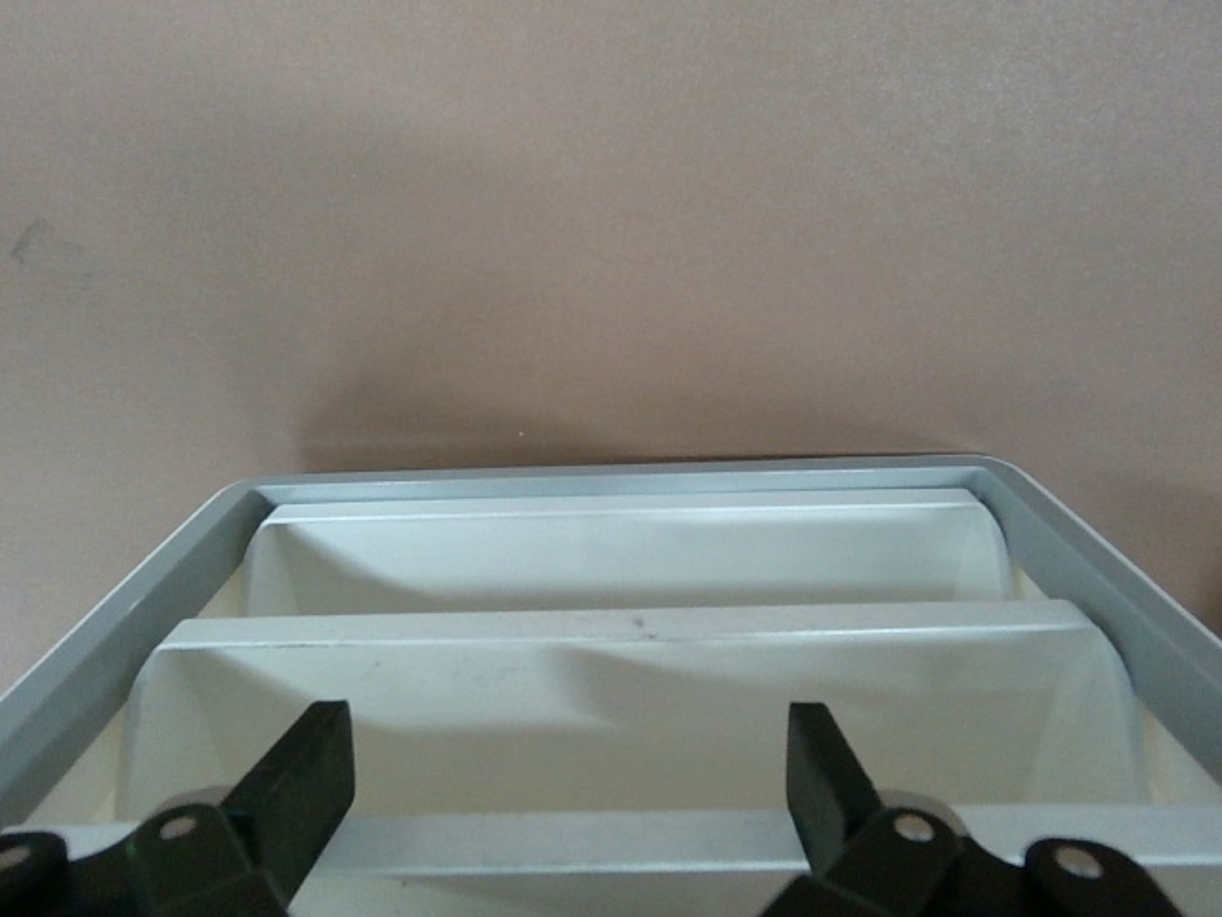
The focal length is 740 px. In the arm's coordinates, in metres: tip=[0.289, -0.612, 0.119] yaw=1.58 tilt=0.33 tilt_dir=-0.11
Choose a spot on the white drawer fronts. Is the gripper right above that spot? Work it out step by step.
White drawer fronts: pixel (631, 669)
Where the gripper would land: (570, 746)
Error right in the picture ≈ 0.013 m
Error up in the picture ≈ -0.004 m
Picture right, in the arm's axes = (cos(yaw), sin(yaw)) = (cos(1.58), sin(1.58)) = (-0.009, 1.000)
Picture up, in the arm's axes = (-sin(yaw), cos(yaw)) = (-1.000, -0.009)
Move = error right × picture right + error up × picture up = 0.013 × (-0.009, 1.000) + (-0.004) × (-1.000, -0.009) = (0.004, 0.013) m
Target = tip + move = (0.289, -0.612) + (0.004, 0.013) = (0.293, -0.599) m
Length of the move = √(0.004² + 0.013²) = 0.014 m
Lined up (within 0.02 m)? 0.014 < 0.02, so yes
